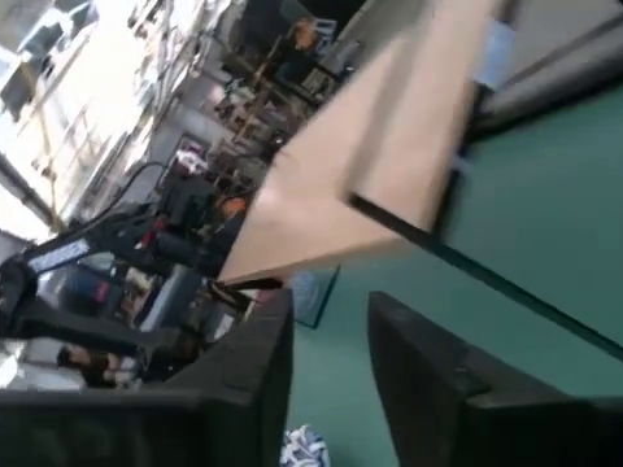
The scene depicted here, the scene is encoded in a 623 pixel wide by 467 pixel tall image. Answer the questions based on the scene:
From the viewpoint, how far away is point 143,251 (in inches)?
24.20

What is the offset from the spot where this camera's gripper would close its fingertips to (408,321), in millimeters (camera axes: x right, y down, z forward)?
(13, -2, -24)

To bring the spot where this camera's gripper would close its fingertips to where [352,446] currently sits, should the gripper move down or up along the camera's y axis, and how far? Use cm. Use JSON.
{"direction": "down", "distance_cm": 18.7}

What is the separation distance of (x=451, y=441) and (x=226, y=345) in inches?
1.51

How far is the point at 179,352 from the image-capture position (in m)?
0.721

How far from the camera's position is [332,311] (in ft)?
1.902

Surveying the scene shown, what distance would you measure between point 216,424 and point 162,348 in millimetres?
722

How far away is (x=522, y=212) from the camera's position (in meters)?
0.379

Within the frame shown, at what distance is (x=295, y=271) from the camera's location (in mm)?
310

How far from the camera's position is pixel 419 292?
0.443 metres

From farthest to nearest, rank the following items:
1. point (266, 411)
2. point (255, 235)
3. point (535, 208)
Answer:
point (255, 235) → point (535, 208) → point (266, 411)

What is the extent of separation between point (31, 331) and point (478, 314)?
64.3cm

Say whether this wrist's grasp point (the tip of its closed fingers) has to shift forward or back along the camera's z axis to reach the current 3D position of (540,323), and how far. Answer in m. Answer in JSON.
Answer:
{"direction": "forward", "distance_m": 0.198}

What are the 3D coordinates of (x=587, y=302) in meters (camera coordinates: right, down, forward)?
(0.184, 0.046, 0.286)

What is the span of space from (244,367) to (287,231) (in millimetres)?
289

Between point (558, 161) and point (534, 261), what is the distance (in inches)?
3.82

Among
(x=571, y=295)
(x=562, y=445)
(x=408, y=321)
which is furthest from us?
(x=571, y=295)

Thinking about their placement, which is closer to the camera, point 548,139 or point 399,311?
point 399,311

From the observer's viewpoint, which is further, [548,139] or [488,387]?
[548,139]

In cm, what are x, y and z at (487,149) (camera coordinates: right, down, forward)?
(19.1, -9.1, 46.6)

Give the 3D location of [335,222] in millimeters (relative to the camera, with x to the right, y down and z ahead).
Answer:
(15, -7, 263)

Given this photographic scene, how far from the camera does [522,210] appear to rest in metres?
0.379

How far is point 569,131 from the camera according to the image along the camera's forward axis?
1.243 feet

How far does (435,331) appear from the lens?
8.0 cm

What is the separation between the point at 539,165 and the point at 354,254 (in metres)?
0.256

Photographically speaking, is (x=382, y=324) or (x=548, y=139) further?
(x=548, y=139)

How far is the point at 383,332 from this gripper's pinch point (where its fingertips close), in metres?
0.023
